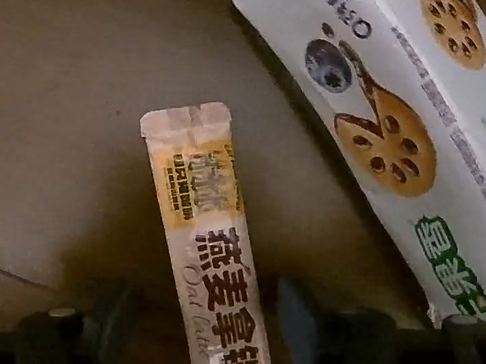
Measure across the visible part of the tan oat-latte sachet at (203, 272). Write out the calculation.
Physical size ≈ 2.4 cm
Opposite edges: (174, 277), (253, 264)
Apparent size = sqrt((253 - 174)^2 + (277 - 264)^2) = 80 px
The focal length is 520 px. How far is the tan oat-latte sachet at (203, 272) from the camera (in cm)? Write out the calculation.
Depth = focal length * physical size / apparent size = 520 * 2.4 / 80 = 15.6 cm
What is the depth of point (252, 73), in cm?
16.2
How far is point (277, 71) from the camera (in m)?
0.163
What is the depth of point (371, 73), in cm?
12.6
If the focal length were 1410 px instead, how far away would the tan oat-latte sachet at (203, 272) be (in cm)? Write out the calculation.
Depth = focal length * physical size / apparent size = 1410 * 2.4 / 80 = 42.3 cm
